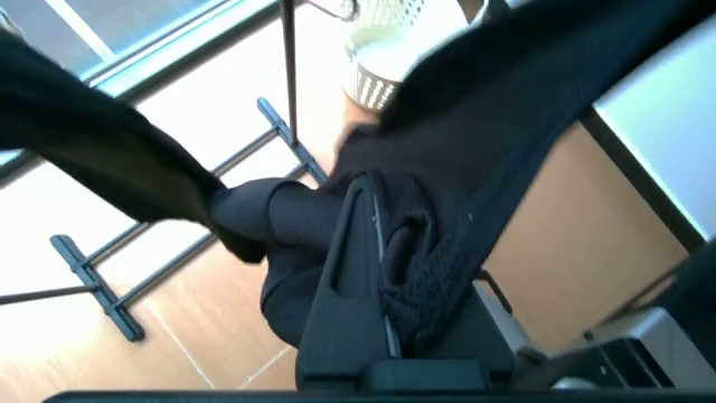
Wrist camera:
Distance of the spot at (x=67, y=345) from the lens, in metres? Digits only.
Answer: 1.05
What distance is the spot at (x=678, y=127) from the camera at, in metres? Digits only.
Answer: 1.20
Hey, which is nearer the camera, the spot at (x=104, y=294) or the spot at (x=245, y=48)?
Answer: spot at (x=104, y=294)
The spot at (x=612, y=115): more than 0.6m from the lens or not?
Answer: Yes
